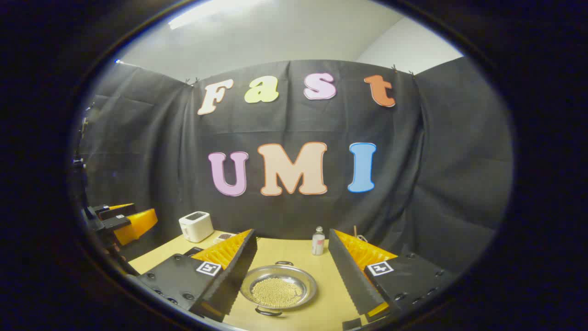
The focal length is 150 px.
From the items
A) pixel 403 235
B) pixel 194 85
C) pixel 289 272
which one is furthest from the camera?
pixel 194 85

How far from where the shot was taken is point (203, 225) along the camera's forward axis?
30.21 inches

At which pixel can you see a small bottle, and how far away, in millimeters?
[317, 241], 653 millimeters

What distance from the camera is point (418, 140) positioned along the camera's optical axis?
72.5cm

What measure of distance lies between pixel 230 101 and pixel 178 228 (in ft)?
3.844

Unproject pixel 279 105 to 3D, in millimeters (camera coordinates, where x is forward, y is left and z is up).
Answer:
(860, 96, 458)

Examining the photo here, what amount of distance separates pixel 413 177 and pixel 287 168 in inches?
32.77

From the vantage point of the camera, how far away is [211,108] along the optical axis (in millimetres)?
909

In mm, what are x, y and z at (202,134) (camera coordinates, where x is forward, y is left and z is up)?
(919, 685, 292)

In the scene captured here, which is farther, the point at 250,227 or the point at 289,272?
the point at 250,227

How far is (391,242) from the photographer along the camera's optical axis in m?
0.816

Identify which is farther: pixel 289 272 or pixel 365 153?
pixel 365 153

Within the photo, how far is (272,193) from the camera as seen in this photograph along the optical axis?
34.29 inches

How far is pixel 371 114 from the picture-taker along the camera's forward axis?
803 millimetres

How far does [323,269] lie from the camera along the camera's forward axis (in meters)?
0.526

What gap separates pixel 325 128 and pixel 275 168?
0.406 metres

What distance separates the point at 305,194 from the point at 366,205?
39.8 cm

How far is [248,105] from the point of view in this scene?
0.879m
